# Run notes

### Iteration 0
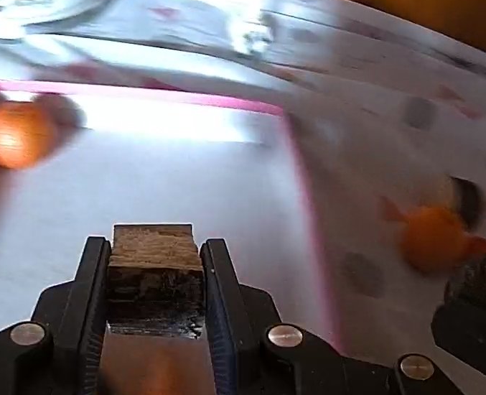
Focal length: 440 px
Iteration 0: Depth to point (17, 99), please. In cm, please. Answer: 24.2
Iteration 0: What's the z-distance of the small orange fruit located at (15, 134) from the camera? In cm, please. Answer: 21.0

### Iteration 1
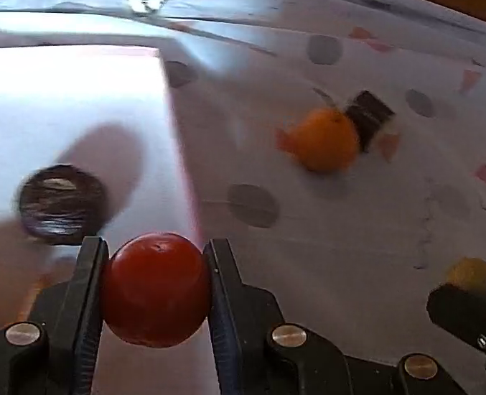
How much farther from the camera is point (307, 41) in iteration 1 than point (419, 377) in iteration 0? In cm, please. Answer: 27.9
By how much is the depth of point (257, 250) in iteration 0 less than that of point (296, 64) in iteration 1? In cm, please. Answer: 11.1

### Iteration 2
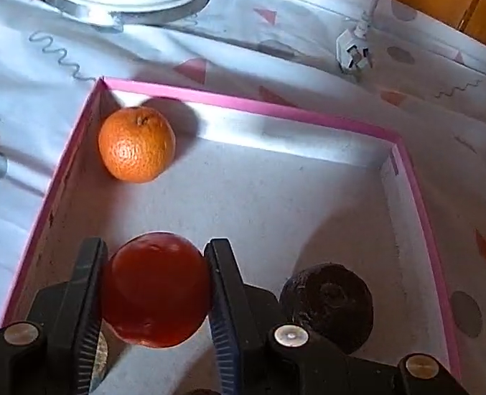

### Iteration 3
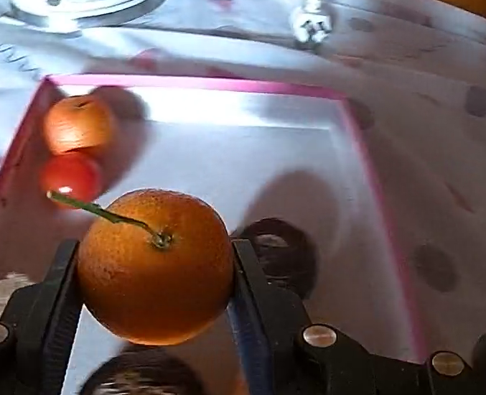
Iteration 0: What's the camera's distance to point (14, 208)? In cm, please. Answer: 21.1
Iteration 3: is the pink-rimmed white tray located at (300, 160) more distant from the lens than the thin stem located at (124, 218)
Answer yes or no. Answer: yes

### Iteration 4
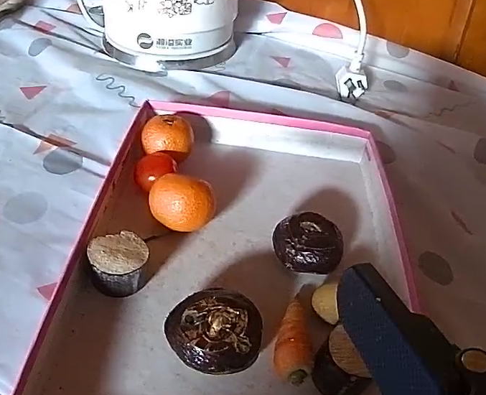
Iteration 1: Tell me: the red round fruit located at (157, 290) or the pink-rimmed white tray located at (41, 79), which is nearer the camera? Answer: red round fruit
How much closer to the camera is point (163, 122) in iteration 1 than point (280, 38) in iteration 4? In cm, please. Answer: 26.0
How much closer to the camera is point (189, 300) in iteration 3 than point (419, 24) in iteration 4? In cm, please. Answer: 40.6
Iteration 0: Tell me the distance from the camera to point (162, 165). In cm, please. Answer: 25.6
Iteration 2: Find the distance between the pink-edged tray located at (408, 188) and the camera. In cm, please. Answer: 24.2
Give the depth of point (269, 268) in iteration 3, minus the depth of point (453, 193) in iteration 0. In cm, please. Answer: -8.0
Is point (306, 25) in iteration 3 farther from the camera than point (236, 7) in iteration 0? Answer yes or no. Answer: no
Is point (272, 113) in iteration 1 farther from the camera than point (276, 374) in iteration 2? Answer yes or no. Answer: yes
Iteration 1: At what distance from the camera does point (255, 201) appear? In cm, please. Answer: 24.5
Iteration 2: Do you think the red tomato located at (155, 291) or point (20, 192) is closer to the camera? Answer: red tomato located at (155, 291)
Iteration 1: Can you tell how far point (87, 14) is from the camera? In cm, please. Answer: 30.3
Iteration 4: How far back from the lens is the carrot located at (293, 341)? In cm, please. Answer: 21.7
